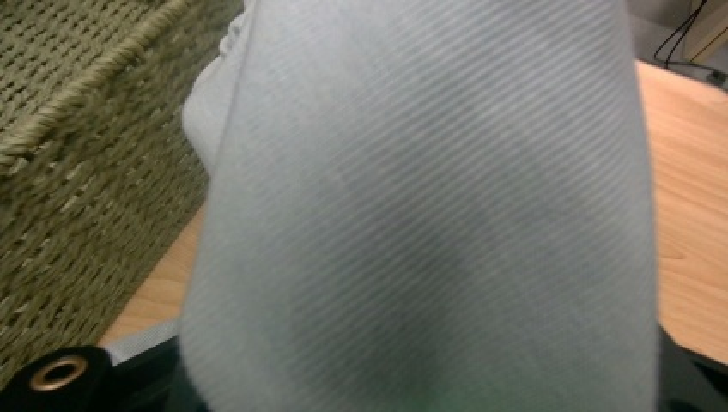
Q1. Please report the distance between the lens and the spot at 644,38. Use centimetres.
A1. Estimated at 128.5 cm.

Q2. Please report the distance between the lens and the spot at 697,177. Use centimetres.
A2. Estimated at 28.0 cm.

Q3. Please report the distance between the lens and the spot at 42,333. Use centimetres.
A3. Estimated at 16.4 cm.

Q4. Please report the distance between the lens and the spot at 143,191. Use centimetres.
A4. Estimated at 18.5 cm.

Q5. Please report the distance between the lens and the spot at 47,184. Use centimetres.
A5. Estimated at 13.4 cm.

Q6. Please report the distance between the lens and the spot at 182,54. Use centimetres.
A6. Estimated at 16.7 cm.

